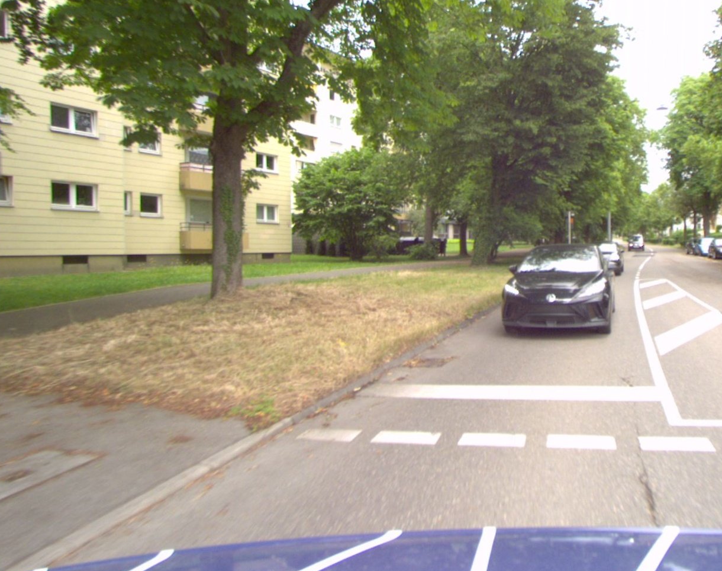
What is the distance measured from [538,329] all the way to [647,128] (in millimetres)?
62192

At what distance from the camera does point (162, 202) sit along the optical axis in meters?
25.7

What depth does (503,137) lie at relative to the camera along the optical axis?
18.0m

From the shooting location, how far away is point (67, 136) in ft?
69.7

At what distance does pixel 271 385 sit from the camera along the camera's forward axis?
6.11 metres

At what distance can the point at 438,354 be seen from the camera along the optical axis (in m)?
8.35

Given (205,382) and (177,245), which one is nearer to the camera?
(205,382)

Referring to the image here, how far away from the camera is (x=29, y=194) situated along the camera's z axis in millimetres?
20602

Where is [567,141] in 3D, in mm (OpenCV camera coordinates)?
(7324, -5033, 17555)

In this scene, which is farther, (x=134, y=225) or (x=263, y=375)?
(x=134, y=225)

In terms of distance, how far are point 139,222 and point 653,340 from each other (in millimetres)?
21907

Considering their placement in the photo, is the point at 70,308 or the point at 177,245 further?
the point at 177,245

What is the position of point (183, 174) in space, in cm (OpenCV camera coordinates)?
(-720, -491, 2593)

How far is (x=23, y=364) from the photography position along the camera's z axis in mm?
7644

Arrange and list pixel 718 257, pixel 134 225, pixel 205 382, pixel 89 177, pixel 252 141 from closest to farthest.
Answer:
pixel 205 382 → pixel 252 141 → pixel 89 177 → pixel 134 225 → pixel 718 257

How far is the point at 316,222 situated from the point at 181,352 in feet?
73.9

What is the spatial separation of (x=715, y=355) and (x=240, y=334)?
23.0 ft

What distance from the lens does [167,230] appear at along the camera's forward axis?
25.9 m

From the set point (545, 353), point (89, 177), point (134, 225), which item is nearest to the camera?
point (545, 353)

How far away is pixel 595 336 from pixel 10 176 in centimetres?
1917

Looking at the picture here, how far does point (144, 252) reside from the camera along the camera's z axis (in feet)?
82.6

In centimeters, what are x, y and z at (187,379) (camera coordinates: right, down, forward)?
(-173, 99, 652)

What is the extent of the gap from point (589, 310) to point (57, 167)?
1926 cm
